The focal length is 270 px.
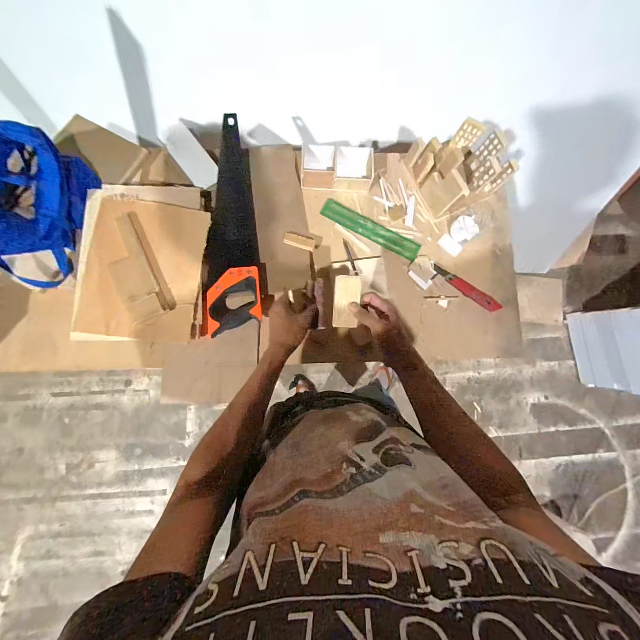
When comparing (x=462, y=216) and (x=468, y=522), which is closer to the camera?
(x=468, y=522)

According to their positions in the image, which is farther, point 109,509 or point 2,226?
point 109,509

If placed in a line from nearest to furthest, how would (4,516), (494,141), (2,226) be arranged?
(2,226)
(494,141)
(4,516)

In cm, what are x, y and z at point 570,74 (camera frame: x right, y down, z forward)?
(104.6, -102.4, 113.7)

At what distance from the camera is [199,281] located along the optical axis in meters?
0.57

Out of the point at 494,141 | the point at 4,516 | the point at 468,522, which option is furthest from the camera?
the point at 4,516

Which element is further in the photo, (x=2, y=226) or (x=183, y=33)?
(x=183, y=33)

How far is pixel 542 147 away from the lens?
4.270 feet

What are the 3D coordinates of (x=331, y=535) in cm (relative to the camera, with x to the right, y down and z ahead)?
(0.8, 16.2, 20.5)

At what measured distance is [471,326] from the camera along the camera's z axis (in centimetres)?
64.3

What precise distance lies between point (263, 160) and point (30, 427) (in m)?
1.40

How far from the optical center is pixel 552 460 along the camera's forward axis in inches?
50.89

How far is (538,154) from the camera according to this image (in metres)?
1.32

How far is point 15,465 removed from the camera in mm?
1081

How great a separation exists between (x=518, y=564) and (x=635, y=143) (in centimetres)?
166.2

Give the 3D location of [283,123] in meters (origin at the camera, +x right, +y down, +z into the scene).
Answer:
(-0.120, -0.655, 0.906)

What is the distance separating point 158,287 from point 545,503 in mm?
1789

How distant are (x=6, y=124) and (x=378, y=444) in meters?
0.75

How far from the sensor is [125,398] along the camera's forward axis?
1.19 metres

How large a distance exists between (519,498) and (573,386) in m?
1.46

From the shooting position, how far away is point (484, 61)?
1.28 metres

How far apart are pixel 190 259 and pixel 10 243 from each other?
0.945 ft

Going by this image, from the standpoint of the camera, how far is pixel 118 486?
1.18 meters
